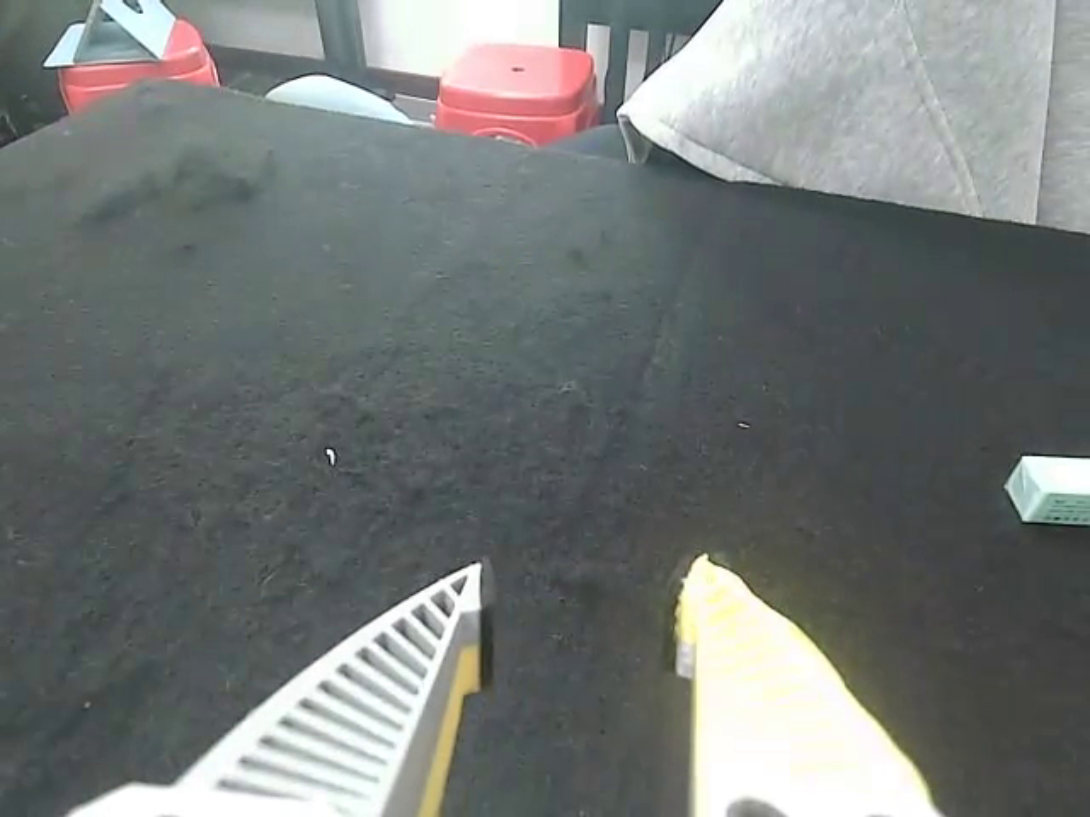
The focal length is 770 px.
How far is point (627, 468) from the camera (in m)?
0.256
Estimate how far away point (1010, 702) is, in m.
0.205
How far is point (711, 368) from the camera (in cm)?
29.1
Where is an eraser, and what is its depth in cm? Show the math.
Position in the image: (1046, 485)
Edge pixels: (1048, 457), (1048, 523)
Size in the image = 523 - 457 = 66 px
Actual size ≈ 2.1 cm
Depth = focal length · actual size / size in the image = 770 · 2.1 / 66 = 24.5 cm
